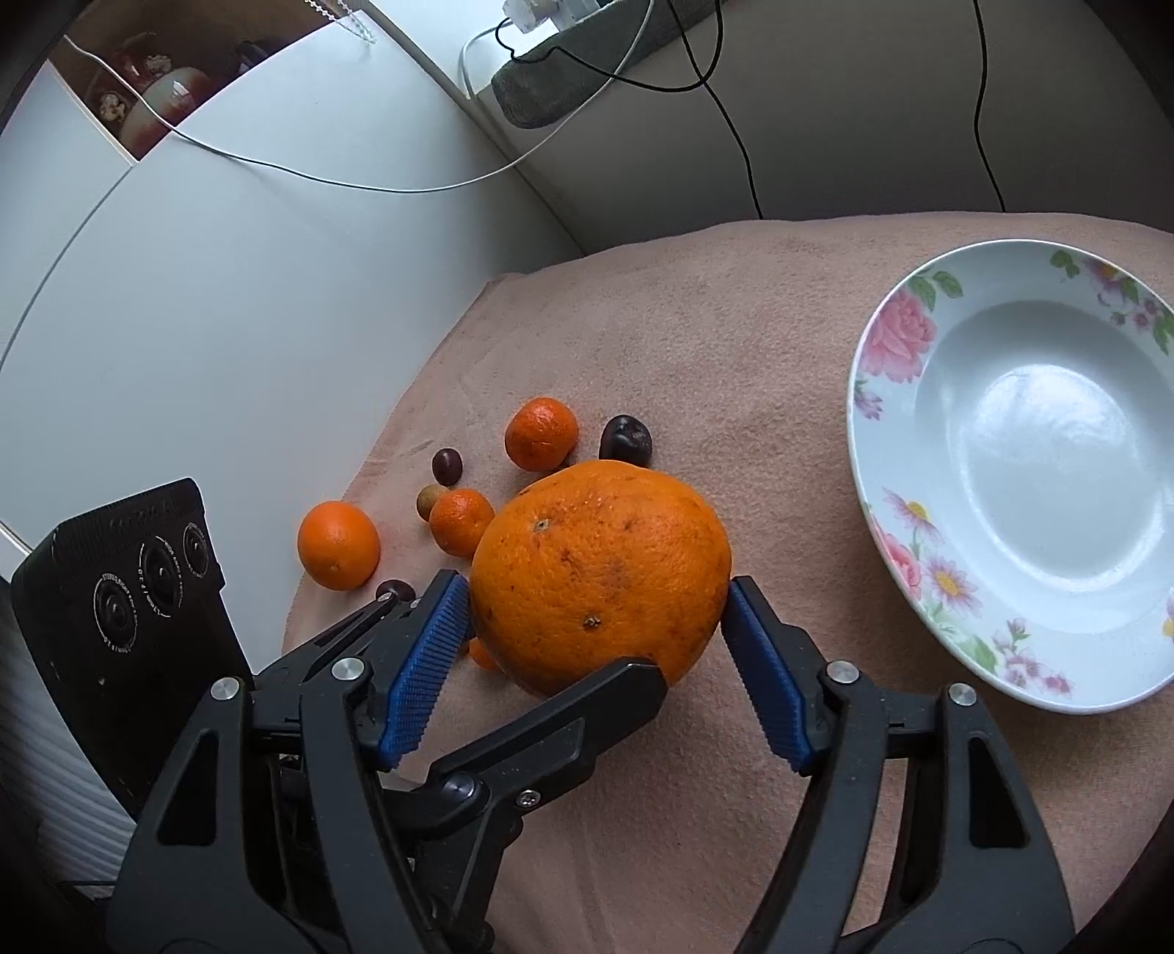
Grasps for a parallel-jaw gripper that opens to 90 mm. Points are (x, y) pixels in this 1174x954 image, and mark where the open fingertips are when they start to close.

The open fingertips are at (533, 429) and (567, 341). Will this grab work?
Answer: No

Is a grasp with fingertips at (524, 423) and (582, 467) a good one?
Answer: Yes

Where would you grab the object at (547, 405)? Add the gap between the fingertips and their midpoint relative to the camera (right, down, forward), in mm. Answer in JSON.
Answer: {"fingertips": [[518, 496], [581, 391]], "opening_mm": 68, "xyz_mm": [-21, -12, 242]}

